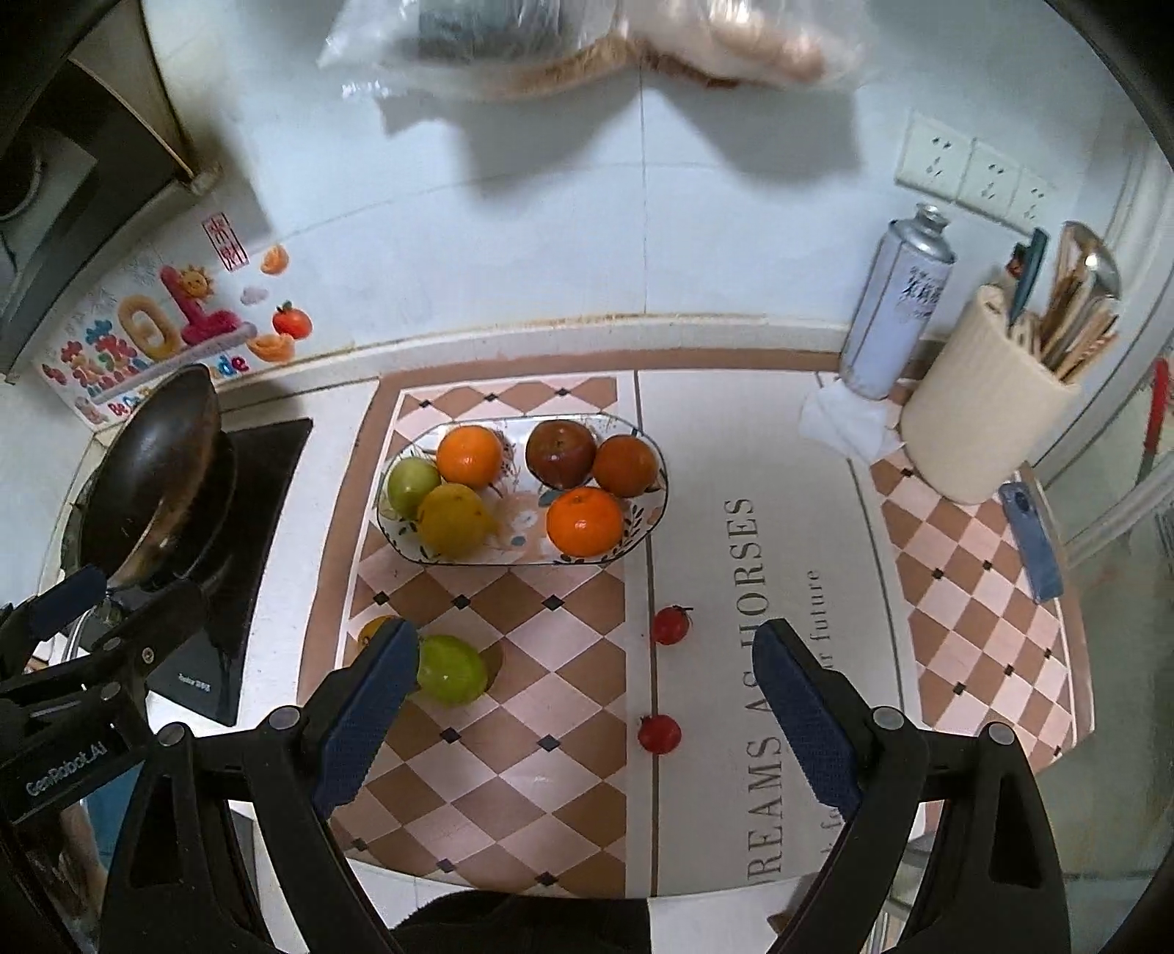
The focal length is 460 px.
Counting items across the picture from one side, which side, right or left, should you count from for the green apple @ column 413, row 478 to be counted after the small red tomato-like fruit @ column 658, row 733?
Right

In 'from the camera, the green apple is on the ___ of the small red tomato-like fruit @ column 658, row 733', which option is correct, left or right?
Left

